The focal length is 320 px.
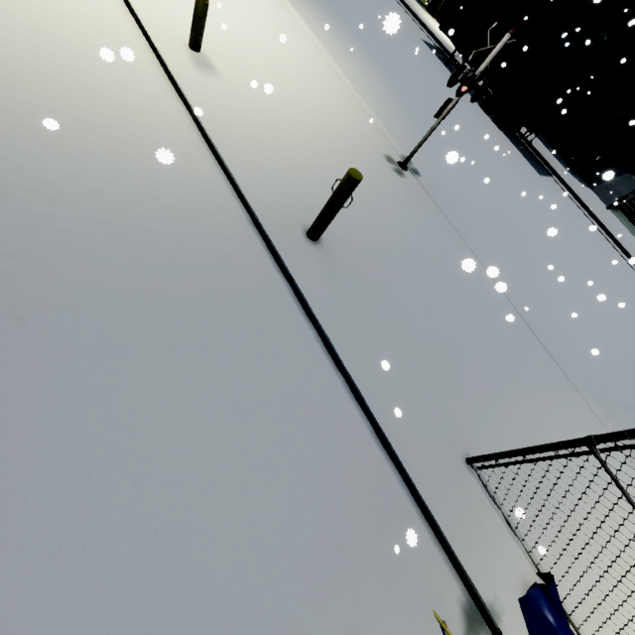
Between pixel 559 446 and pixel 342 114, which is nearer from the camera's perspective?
pixel 559 446

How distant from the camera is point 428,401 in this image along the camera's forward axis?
4.25 metres

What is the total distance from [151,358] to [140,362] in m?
0.10

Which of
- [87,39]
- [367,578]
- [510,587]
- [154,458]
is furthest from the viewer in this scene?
[87,39]

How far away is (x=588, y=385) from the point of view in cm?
747

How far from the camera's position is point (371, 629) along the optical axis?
2.79 metres

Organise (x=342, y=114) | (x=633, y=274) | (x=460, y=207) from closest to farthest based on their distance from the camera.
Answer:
1. (x=342, y=114)
2. (x=460, y=207)
3. (x=633, y=274)

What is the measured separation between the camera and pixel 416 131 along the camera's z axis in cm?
1030

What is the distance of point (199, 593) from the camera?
2367 mm

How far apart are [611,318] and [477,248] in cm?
721

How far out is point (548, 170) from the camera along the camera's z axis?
58.5 ft

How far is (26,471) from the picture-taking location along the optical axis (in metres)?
2.23

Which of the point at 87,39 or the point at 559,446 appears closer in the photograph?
the point at 559,446

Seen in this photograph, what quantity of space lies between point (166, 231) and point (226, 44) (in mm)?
5197

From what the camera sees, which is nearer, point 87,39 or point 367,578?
point 367,578

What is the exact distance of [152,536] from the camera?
2.40 meters

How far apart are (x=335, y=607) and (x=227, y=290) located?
3.25m

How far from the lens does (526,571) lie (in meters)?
3.70

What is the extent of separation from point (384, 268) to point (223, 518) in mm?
4080

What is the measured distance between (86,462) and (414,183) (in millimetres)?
7824

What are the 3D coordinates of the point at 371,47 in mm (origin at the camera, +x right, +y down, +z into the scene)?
(2150, -10751, 12625)

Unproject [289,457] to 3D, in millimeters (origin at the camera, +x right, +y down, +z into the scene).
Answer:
(-282, 1400, 3166)

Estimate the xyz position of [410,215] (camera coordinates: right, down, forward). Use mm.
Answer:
(1943, -2130, 6648)
